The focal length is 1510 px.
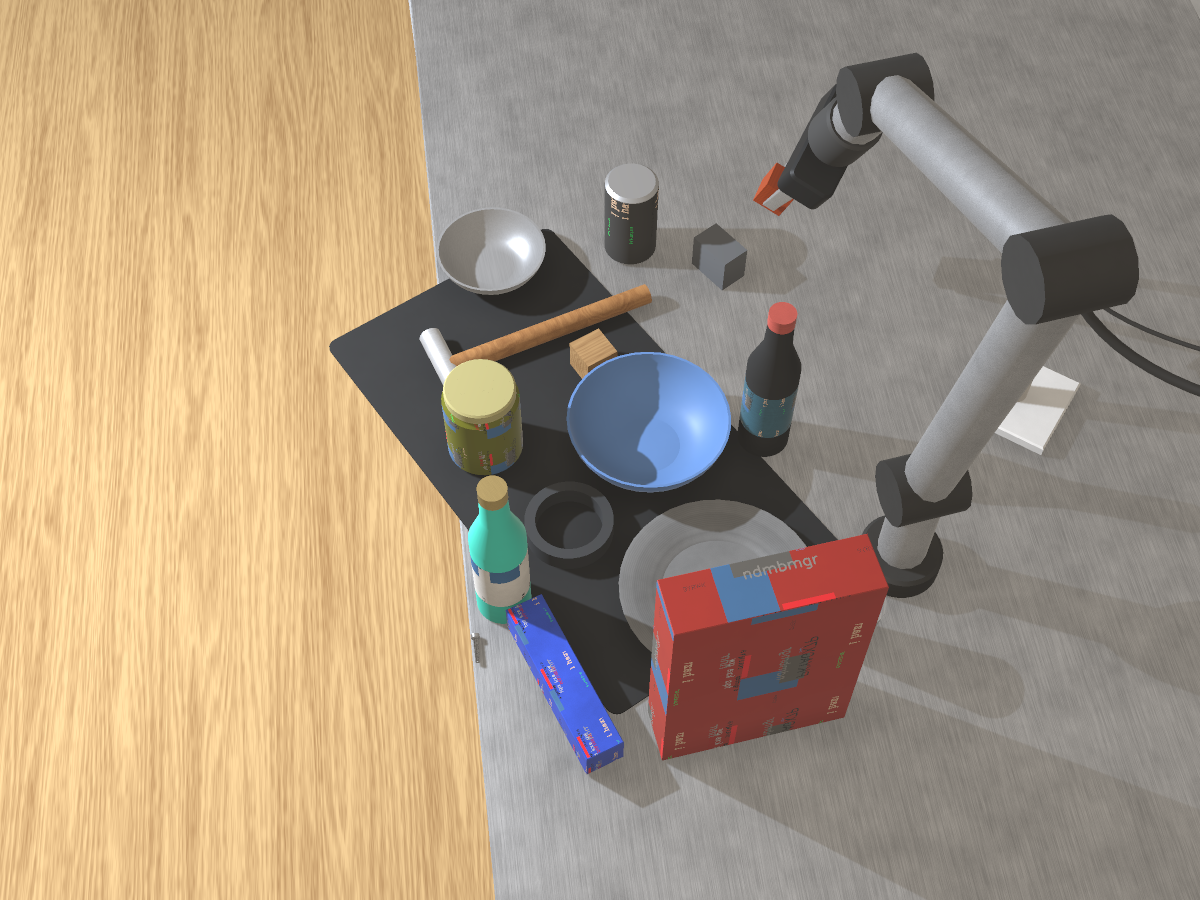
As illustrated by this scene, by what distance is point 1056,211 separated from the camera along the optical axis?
1.180 m

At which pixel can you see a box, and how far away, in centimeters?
(565, 684), 156.1 centimeters

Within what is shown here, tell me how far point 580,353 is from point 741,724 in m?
0.501

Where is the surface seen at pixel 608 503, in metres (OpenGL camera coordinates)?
(0.010, -0.060, -1.699)

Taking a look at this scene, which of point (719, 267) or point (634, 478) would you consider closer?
point (634, 478)

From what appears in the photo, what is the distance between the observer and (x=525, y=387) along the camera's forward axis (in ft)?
5.959

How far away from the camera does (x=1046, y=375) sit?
1.812 meters

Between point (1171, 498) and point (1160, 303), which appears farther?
point (1160, 303)

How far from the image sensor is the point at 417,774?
2.426 meters

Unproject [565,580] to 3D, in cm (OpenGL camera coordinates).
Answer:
(-3.8, -14.4, -167.3)

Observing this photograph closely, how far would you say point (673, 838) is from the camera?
1.515 m

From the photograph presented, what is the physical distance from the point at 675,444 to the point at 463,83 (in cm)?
66.6

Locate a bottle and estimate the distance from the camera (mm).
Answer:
(498, 552), 1520 mm

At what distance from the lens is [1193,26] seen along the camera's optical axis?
2170mm

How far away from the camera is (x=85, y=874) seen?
7.665 ft

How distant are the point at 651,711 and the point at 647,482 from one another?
0.289 metres

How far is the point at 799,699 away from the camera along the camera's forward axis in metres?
1.513

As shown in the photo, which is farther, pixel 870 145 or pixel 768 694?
pixel 870 145

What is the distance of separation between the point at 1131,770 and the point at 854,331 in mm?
614
